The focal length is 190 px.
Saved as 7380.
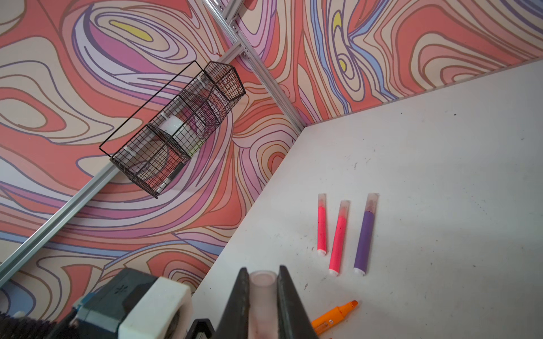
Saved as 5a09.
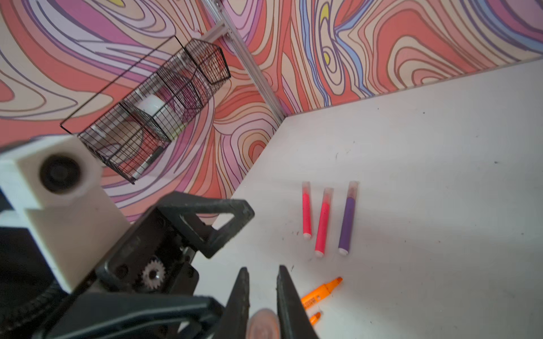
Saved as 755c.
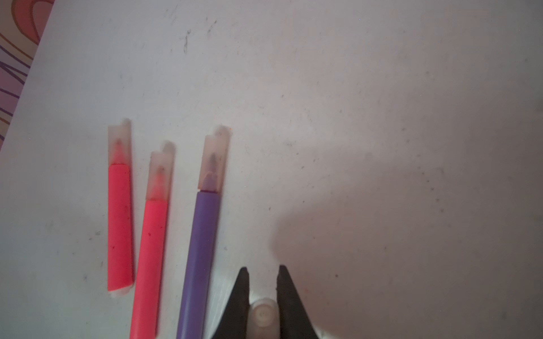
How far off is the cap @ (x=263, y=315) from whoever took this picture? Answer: Around 0.071 meters.
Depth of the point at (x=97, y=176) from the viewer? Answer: Around 0.190 meters.
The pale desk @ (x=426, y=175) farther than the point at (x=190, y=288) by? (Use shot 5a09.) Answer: Around 0.149 meters.
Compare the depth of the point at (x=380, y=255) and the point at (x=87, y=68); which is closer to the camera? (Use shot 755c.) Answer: The point at (x=380, y=255).
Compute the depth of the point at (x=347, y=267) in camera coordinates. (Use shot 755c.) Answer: Around 0.102 meters.
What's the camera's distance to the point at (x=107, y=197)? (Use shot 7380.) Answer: Around 0.505 meters.
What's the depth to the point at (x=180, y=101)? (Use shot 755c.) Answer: Around 0.163 meters.
